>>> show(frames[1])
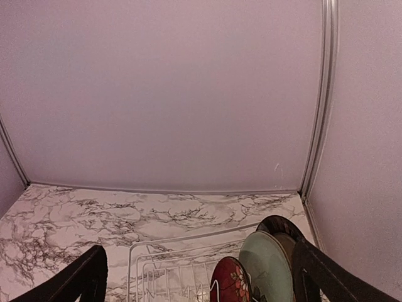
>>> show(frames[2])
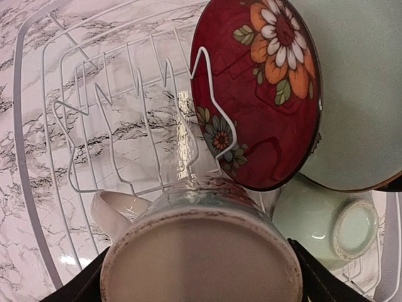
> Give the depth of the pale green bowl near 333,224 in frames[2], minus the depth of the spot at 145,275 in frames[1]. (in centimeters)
-30.6 centimeters.
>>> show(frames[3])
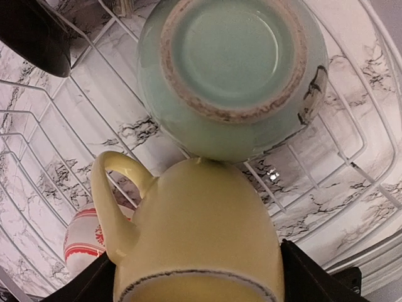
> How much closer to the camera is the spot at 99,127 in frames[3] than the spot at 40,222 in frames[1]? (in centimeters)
41.2 centimeters.
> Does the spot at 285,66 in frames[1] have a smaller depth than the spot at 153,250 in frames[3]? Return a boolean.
False
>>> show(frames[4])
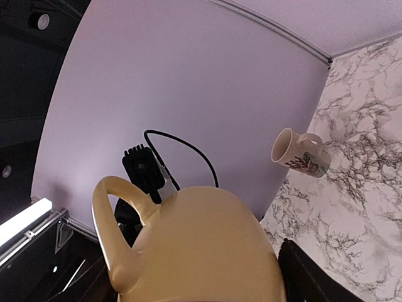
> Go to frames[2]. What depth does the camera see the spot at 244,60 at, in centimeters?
14.5 centimeters.
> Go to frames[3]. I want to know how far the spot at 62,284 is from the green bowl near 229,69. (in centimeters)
42.0 centimeters.
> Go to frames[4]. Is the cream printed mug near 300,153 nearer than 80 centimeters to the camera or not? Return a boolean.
True
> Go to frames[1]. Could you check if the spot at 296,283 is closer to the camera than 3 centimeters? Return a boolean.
False
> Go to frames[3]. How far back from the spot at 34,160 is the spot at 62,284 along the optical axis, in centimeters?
7.3 centimeters.
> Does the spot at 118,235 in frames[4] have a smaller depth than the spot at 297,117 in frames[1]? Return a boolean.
True
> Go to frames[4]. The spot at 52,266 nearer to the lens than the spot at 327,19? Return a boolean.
False
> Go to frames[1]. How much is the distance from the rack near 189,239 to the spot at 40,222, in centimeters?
52.7 centimeters.
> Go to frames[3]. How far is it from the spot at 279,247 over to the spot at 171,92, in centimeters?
7.8 centimeters.
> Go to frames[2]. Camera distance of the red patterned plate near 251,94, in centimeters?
14.3 centimeters.
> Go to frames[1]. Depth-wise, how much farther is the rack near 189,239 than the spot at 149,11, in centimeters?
8.5 centimeters.
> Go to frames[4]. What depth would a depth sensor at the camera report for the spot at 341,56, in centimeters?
56.3 centimeters.
